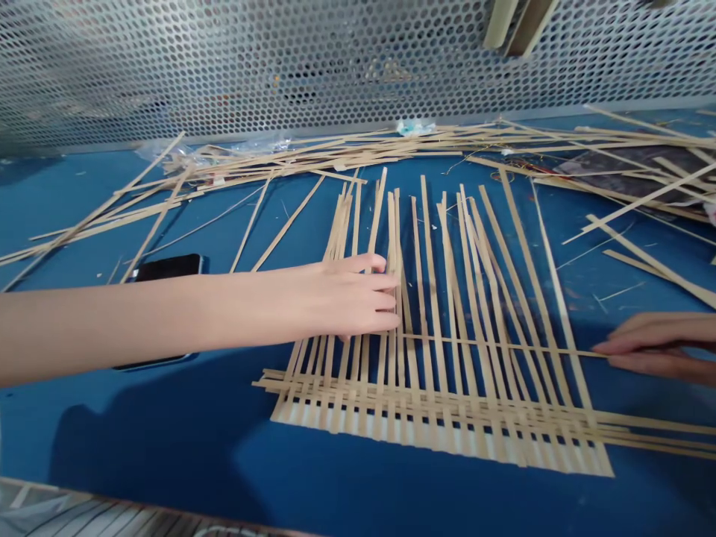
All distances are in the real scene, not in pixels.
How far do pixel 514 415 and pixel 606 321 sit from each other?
12.8 cm

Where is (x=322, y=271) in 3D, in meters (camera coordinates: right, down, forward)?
(-0.024, 0.002, 0.156)

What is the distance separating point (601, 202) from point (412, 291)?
25.5cm

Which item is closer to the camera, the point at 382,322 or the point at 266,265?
the point at 382,322

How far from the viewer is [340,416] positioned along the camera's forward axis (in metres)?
0.169

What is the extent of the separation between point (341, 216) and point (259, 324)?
0.196m

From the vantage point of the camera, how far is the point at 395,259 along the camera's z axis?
229 millimetres

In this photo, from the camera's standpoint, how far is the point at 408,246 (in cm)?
25.8

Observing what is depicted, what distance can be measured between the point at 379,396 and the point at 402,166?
359mm

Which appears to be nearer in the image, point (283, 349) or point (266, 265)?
point (283, 349)

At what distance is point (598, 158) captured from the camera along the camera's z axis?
0.306m

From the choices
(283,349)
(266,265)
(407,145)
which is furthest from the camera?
(407,145)

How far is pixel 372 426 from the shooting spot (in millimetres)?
166

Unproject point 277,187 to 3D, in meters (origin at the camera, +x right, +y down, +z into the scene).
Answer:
(-0.119, -0.159, 0.336)

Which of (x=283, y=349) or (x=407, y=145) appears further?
(x=407, y=145)

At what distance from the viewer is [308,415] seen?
0.171 meters

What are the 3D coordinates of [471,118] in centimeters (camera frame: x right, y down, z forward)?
(18.1, -32.1, 39.1)

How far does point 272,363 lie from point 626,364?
0.250 m

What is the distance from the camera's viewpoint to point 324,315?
136mm

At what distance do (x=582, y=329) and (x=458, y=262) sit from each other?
11.5cm

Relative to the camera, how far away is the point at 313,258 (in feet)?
0.862

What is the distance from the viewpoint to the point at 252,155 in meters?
0.374

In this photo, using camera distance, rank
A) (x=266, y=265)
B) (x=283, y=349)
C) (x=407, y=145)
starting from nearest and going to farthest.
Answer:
(x=283, y=349) → (x=266, y=265) → (x=407, y=145)
